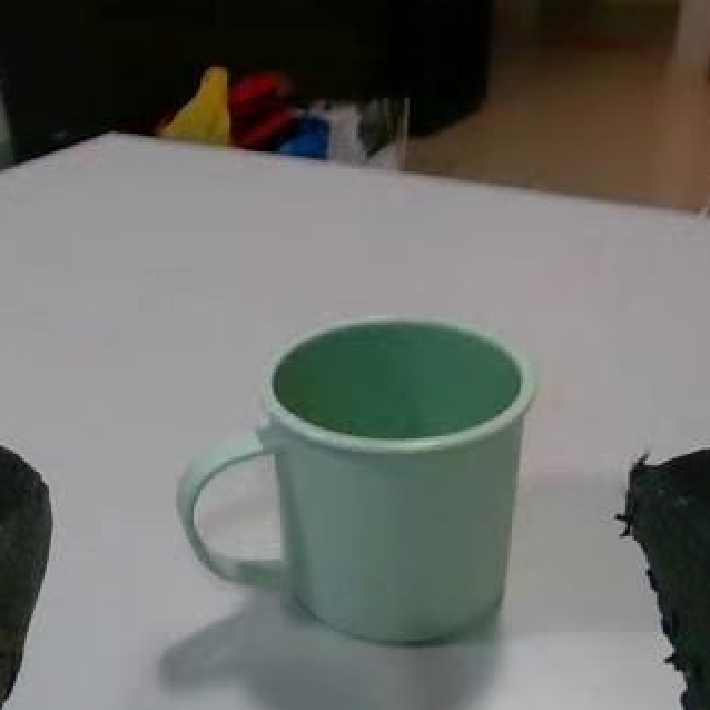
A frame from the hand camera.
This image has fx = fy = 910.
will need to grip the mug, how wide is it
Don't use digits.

Nine centimetres.

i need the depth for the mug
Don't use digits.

Twenty-six centimetres.

